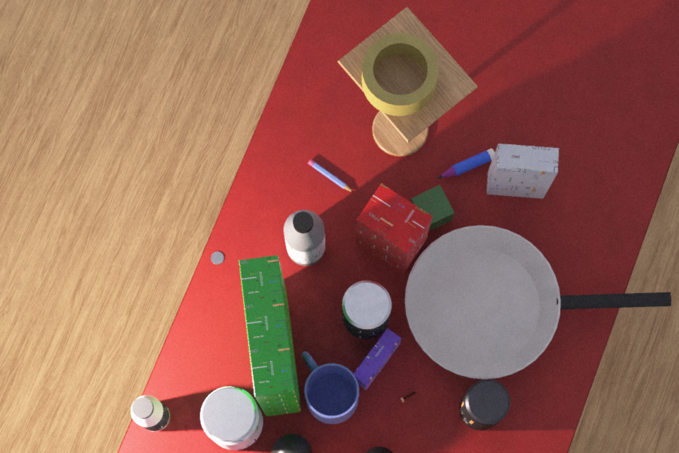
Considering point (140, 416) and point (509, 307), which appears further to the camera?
point (509, 307)

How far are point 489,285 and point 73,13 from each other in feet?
4.270

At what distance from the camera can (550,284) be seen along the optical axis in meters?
2.188

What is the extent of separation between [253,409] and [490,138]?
596 millimetres

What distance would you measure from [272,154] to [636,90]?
0.600 metres

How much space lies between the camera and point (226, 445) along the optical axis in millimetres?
2067

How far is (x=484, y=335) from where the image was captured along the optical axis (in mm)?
2201

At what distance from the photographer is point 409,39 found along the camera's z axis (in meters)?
1.971

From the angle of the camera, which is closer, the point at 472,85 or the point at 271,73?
the point at 472,85

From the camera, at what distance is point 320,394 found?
85.91 inches

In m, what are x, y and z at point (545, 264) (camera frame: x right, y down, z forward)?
(0.320, 0.059, 2.188)

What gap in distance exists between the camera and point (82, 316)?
292.0 cm

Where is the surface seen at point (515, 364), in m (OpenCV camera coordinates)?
(0.271, 0.211, 2.166)

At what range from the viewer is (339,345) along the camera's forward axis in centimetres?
220.3

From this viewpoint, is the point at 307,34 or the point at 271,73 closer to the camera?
the point at 307,34

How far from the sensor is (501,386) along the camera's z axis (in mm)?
2067

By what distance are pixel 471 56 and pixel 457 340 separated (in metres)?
0.470

